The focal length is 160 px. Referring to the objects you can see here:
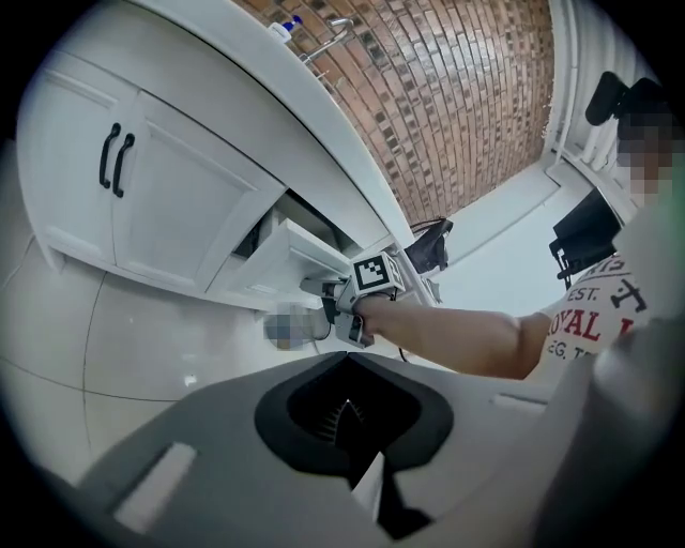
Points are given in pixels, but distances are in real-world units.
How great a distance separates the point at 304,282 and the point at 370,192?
0.223m

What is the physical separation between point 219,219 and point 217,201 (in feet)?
0.145

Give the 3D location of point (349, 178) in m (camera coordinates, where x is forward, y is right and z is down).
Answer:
(0.284, 0.008, -0.181)

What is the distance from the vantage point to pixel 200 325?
52.5 centimetres

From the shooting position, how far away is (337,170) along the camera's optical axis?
268 millimetres

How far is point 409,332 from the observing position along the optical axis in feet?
0.708

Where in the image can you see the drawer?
(282, 253)

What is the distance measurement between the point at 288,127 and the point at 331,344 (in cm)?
96.9

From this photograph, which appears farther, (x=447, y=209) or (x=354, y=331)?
(x=447, y=209)

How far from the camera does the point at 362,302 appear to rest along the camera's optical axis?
256 mm

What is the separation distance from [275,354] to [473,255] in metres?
1.546

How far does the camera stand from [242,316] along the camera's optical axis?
2.313ft

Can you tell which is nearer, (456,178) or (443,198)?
(456,178)

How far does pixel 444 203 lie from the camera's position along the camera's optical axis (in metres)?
1.134

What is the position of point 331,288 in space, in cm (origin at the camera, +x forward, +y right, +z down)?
(29.4, -2.6, 3.0)

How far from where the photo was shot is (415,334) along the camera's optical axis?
210mm

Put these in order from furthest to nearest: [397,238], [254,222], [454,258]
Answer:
1. [454,258]
2. [397,238]
3. [254,222]

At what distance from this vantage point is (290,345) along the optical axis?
0.787m
